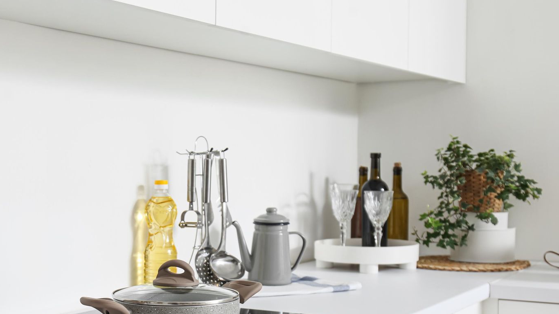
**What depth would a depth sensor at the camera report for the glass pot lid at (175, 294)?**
around 1.92 m

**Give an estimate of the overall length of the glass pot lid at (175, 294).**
around 0.21 m

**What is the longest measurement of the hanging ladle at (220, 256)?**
around 0.30 m

